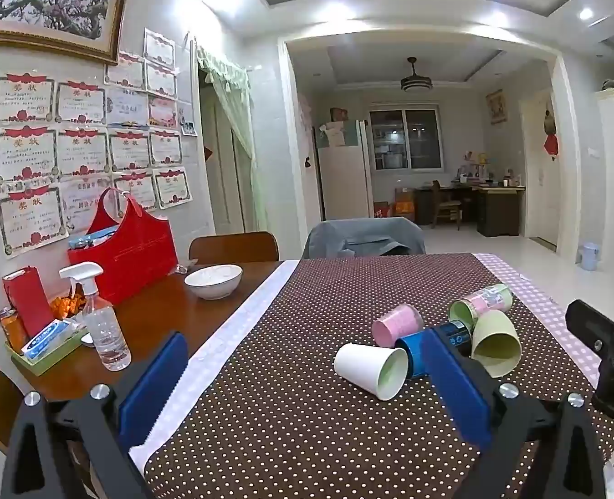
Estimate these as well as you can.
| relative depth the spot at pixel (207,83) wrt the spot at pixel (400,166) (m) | -3.1 |
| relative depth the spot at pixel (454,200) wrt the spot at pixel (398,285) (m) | 3.7 |
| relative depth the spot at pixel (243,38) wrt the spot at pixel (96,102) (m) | 1.4 |
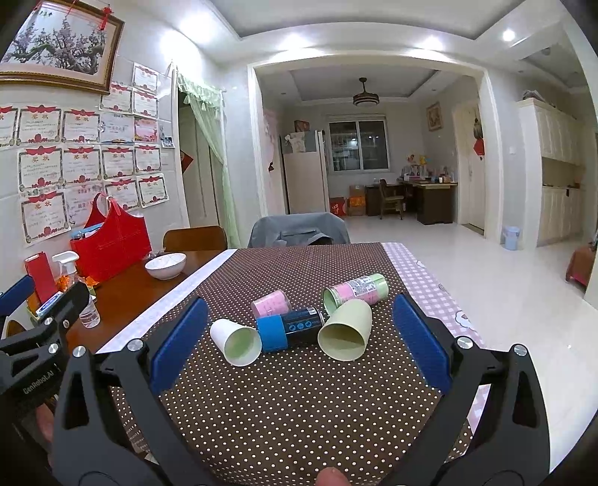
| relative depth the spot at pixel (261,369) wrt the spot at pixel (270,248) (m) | -0.6 |
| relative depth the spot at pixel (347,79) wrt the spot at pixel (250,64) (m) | 1.2 |
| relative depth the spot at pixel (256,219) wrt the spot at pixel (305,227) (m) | 1.5 |
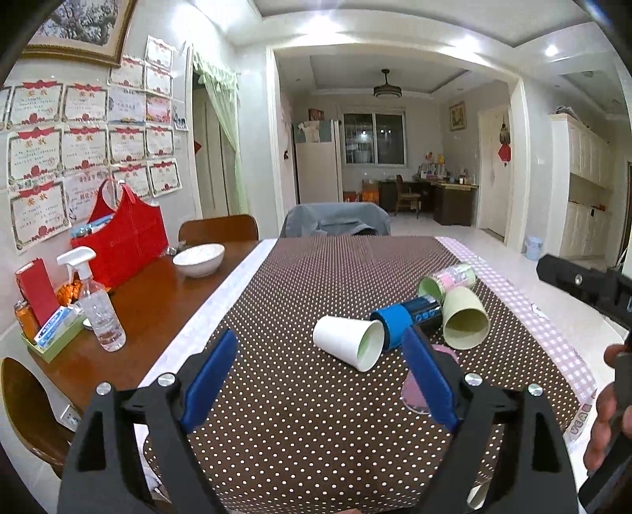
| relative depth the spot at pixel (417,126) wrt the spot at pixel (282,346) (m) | 3.9 |
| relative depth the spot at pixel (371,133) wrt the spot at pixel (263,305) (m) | 4.0 |
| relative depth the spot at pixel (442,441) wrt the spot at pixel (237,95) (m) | -1.8 |
